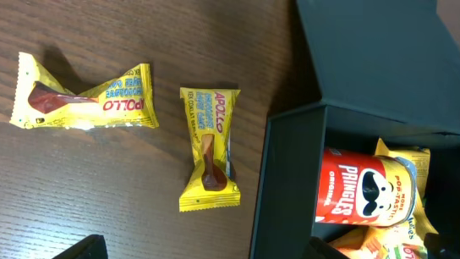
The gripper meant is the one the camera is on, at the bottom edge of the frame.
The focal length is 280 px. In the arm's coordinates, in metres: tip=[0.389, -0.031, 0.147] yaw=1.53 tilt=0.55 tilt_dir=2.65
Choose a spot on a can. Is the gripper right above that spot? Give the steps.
Can: at (366, 194)
Spot straight below the gripper: (155, 196)
Gap right in the image ≈ 0.154 m
Gap up in the image ≈ 0.006 m
Image right, in the arm's axes = (cos(yaw), sin(yaw)) = (cos(1.53), sin(1.53)) = (0.041, 0.999)
Image up, in the arm's axes = (-sin(yaw), cos(yaw)) = (-0.999, 0.041)
Move = gap right × image right + gap up × image up = 0.154 × (0.041, 0.999) + 0.006 × (-0.999, 0.041) = (0.000, 0.154) m
Target = tip + move = (0.389, -0.031) + (0.000, 0.154) = (0.389, 0.123) m
Distance to move = √(0.000² + 0.154²) = 0.154 m
Lined up (within 0.02 m)? 0.154 ≥ 0.02, so no
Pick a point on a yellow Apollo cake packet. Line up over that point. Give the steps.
Yellow Apollo cake packet: at (114, 105)
Spot straight below the gripper: (155, 196)
Gap right in the image ≈ -0.035 m
Gap up in the image ≈ 0.074 m
Image right, in the arm's axes = (cos(yaw), sin(yaw)) = (cos(1.53), sin(1.53)) = (0.041, 0.999)
Image up, in the arm's axes = (-sin(yaw), cos(yaw)) = (-0.999, 0.041)
Move = gap right × image right + gap up × image up = -0.035 × (0.041, 0.999) + 0.074 × (-0.999, 0.041) = (-0.075, -0.032) m
Target = tip + move = (0.389, -0.031) + (-0.075, -0.032) = (0.314, -0.063) m
Distance to move = √((-0.075)² + (-0.032)²) = 0.082 m
Lined up to begin with (within 0.02 m)? 0.082 ≥ 0.02, so no
